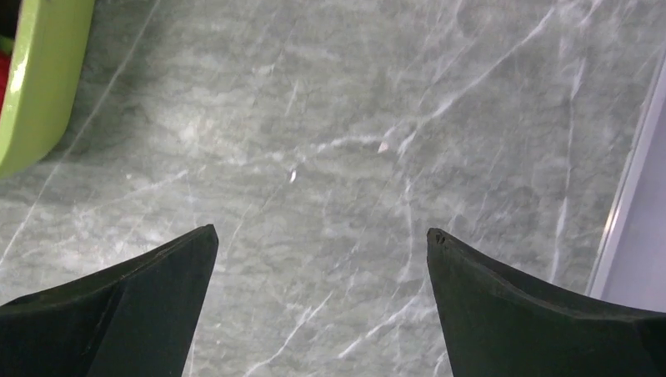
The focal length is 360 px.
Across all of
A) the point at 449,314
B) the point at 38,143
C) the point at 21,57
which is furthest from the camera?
the point at 38,143

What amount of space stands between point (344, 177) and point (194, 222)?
12.5cm

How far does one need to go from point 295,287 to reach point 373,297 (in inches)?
2.54

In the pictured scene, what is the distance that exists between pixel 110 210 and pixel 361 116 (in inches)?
8.36

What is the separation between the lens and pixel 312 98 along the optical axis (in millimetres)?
280

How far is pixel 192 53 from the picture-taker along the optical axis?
274mm

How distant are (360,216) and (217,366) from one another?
0.175 m

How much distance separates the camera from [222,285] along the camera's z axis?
0.294 metres

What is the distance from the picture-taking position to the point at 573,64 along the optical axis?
28.2cm

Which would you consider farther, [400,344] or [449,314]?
[400,344]

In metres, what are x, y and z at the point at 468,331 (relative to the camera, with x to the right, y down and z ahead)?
(0.039, 0.041, 0.103)

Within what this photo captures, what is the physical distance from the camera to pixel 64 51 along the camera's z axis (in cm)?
22.8

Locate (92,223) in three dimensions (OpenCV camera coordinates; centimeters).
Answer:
(-19.2, 2.8, 28.6)

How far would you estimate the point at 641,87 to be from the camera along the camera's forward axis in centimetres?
28.5

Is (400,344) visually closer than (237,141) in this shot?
No

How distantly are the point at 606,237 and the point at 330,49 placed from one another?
10.77 inches

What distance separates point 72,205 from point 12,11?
13.9cm

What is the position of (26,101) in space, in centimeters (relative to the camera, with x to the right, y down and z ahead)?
(-17.3, -4.9, 20.2)

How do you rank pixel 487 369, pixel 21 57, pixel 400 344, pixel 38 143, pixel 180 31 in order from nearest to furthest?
pixel 487 369
pixel 21 57
pixel 38 143
pixel 180 31
pixel 400 344

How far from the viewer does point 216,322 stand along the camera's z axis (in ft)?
0.974

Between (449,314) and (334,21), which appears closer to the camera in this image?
(449,314)

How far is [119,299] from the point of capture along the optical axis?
84mm

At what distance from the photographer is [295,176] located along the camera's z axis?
28.6 cm
